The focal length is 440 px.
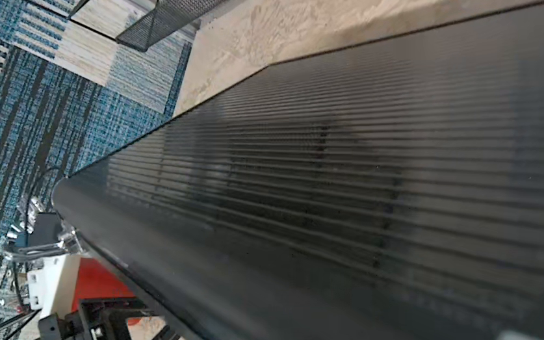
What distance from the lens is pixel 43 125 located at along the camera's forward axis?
64.9cm

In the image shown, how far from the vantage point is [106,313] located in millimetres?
308

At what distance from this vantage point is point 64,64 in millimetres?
666

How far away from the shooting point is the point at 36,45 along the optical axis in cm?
64.1

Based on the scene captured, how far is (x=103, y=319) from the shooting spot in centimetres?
30.5

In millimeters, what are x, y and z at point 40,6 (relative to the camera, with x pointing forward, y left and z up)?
(643, 358, 235)

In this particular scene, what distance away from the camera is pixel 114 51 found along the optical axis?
714 mm

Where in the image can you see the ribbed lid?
[467, 186]

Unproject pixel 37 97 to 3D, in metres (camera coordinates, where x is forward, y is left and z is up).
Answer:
(0.643, 0.361, 0.104)

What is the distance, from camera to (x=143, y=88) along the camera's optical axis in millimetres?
744

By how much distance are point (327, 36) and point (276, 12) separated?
12.1cm

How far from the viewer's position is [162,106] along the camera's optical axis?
2.507ft

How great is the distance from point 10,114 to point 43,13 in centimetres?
15.5
